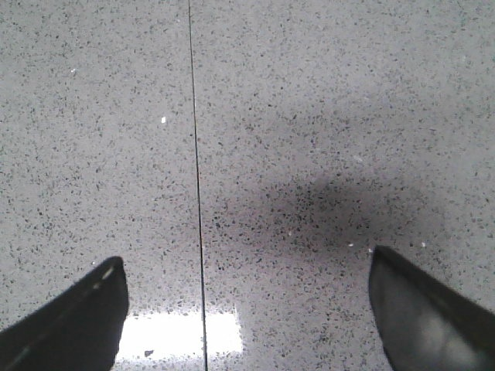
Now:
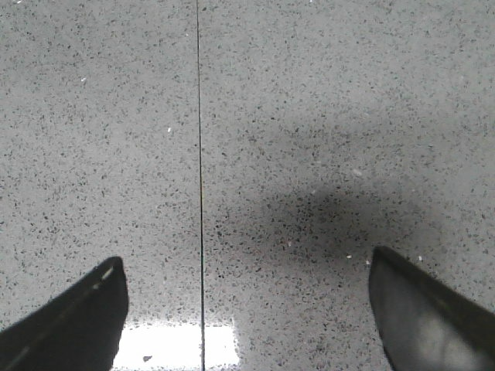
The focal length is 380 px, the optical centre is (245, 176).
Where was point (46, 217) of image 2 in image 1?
[40, 213]
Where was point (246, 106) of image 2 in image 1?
[242, 93]
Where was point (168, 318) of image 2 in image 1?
[168, 312]
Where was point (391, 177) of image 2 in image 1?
[393, 162]
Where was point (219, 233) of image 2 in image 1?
[217, 225]
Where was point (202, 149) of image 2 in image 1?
[197, 139]
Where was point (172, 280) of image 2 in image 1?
[171, 274]
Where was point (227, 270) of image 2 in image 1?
[226, 261]
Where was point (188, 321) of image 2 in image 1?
[189, 315]
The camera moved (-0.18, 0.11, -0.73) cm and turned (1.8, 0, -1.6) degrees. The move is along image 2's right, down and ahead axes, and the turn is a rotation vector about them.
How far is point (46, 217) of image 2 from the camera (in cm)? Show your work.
Same point in image 1: (40, 213)
Lens distortion: small
Corrected for the turn = (40, 213) rotated by (-1.8, 0, 1.6) degrees = (38, 219)
Disparity in x = 38 - 46 = -8 px, too small to triangulate
Depth by eye ~ 29.8 cm
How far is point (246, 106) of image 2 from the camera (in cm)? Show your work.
Same point in image 1: (242, 93)
Lens distortion: small
Corrected for the turn = (242, 93) rotated by (-1.8, 0, 1.6) degrees = (244, 105)
Disparity in x = 244 - 246 = -2 px, too small to triangulate
Depth by eye ~ 31.6 cm
